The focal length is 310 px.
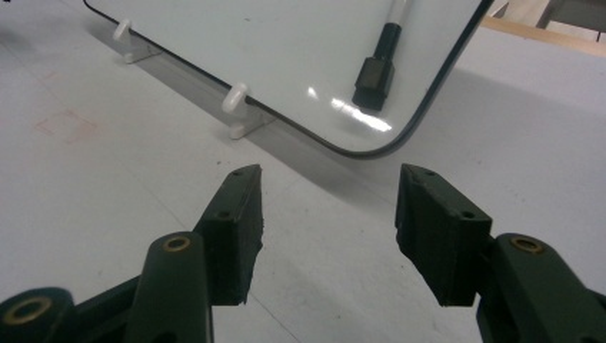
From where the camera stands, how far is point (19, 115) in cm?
24.8

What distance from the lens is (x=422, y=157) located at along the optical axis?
0.215 meters

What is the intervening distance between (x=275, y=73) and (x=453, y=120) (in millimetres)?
144

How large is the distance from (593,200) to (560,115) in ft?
0.299

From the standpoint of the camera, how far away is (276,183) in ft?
0.652

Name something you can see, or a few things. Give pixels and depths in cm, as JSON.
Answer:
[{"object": "marker", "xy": [379, 60], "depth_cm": 16.5}]

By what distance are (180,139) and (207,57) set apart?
6.5 centimetres

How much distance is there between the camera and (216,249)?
0.073 m

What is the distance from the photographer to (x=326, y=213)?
0.599 ft

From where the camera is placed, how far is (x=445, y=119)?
244mm

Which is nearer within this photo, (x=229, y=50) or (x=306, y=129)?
(x=306, y=129)

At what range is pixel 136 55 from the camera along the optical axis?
0.306 meters

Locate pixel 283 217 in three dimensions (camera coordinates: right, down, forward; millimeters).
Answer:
(-11, 27, 180)

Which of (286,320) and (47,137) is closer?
(286,320)

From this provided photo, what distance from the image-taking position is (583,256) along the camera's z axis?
0.534 ft

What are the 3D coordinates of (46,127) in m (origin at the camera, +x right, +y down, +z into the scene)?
(-0.197, -0.033, 0.238)

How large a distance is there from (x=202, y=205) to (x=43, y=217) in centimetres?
9.2

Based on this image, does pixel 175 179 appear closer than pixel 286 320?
No
